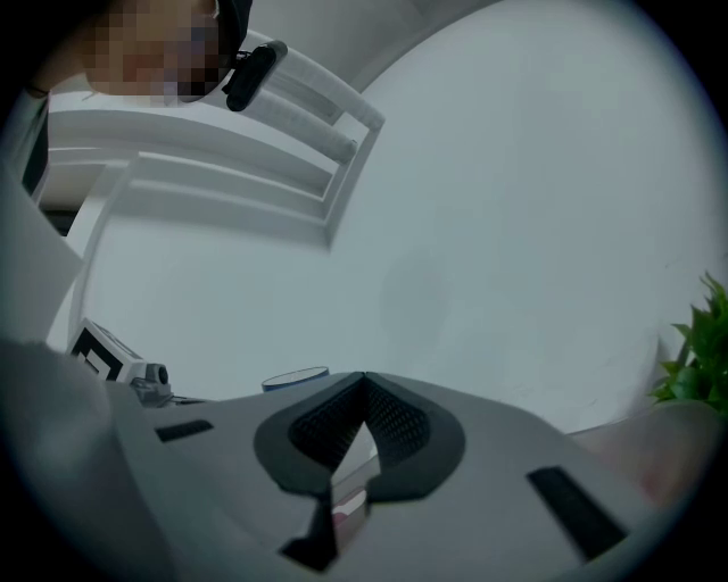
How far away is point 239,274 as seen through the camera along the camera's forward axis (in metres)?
0.492

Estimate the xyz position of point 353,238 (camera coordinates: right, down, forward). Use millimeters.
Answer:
(-47, -200, 661)

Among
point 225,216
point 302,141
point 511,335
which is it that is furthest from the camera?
point 302,141

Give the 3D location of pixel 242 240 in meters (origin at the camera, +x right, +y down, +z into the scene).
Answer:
(-0.439, -0.173, 0.528)

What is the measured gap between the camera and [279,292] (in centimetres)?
57.0

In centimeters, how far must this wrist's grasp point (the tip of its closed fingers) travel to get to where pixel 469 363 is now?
37.9

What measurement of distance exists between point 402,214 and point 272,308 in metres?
0.526

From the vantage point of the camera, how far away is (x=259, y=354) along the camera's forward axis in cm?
46.2

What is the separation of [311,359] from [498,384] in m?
0.565

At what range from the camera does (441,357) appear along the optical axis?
1.322 ft

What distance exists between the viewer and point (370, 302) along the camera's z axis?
0.583 metres

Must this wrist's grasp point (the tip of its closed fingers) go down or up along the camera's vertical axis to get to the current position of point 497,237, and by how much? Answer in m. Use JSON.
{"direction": "up", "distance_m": 0.169}

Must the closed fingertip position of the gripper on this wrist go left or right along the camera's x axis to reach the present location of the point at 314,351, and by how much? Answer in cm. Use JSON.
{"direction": "left", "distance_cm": 17.7}

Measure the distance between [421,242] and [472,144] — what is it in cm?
32.0

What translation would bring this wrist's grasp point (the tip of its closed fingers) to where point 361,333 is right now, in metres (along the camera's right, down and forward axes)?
(-0.007, 0.111, 0.501)

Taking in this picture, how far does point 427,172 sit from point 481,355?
0.523 metres

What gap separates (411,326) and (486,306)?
0.677ft

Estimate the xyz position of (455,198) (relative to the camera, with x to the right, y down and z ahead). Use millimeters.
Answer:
(237, -236, 387)

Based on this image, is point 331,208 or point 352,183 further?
point 331,208

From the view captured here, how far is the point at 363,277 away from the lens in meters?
0.613

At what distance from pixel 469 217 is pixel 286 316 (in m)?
0.627

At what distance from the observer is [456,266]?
390 millimetres

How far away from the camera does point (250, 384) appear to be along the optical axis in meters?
0.412

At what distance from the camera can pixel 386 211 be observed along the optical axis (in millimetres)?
550

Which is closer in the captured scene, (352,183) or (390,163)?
(390,163)

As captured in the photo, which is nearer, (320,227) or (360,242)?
(360,242)

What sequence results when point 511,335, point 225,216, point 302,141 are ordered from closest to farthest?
point 511,335
point 225,216
point 302,141
